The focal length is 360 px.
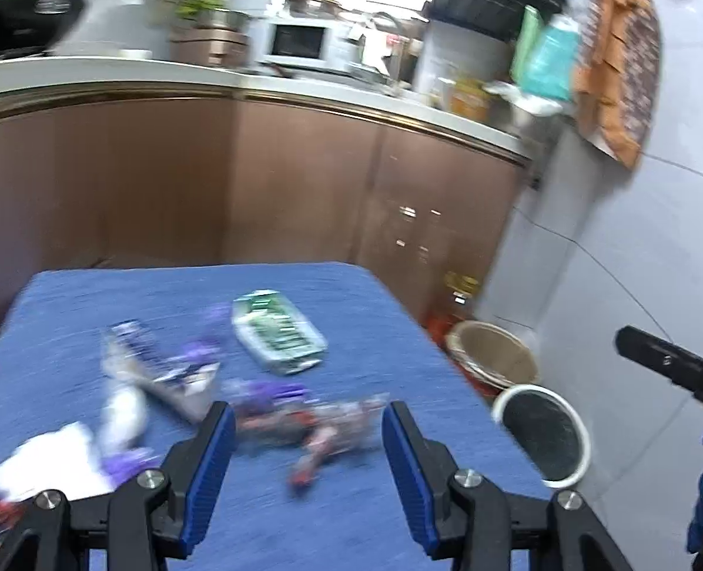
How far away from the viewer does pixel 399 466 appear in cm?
9.2

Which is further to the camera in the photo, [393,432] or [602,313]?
[602,313]

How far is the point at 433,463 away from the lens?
83mm

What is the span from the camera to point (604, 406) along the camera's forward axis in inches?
23.50

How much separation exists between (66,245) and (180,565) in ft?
1.77

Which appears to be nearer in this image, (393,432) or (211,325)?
(393,432)

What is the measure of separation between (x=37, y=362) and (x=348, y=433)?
0.36 m

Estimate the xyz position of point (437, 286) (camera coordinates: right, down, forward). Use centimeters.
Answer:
(29.0, 0.0, 120.0)

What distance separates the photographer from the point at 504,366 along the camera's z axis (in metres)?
1.01

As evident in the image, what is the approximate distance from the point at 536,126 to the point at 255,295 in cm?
84.5

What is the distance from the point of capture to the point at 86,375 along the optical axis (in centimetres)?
30.0

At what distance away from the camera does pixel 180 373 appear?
0.30 meters

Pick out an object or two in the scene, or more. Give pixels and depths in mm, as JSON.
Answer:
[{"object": "blue-covered table", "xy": [314, 536], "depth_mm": 233}, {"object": "white paper", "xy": [50, 459], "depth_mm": 182}, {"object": "green-and-white packet", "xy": [278, 333], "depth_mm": 431}]

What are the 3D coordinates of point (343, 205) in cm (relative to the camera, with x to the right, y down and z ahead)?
(-2.2, -25.0, 111.7)

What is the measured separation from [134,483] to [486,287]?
3.952ft

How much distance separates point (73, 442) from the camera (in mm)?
211

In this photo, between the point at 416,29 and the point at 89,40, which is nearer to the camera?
the point at 89,40

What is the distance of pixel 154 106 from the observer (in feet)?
1.98
